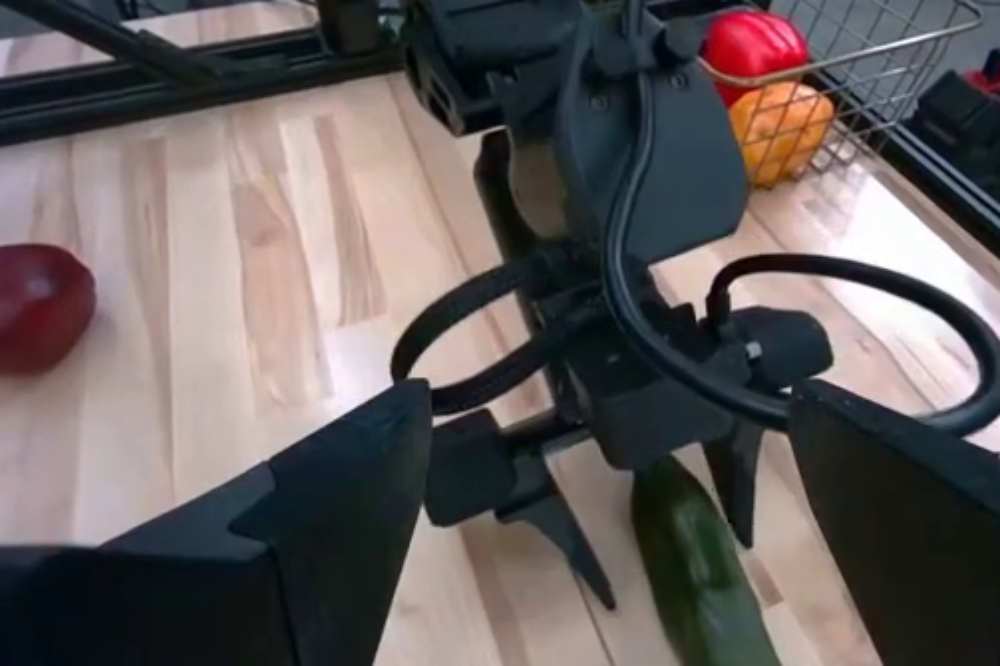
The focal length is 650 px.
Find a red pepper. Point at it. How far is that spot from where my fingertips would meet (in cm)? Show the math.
Where the fingertips would meet: at (628, 414), depth: about 10.9 cm
Red pepper: at (14, 295), depth: about 34.6 cm
Forward = object depth - fingertip depth = 34.6 - 10.9 = 23.7 cm
Right of the fingertips: about -30.9 cm
Down from the fingertips: about -2.3 cm
Distance = sqrt(forward^2 + right^2 + down^2) = sqrt(23.7^2 + (-30.9)^2 + (-2.3)^2) = 39.0 cm
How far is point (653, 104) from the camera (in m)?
0.19
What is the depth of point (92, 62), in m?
0.59
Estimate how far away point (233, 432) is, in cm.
35.4
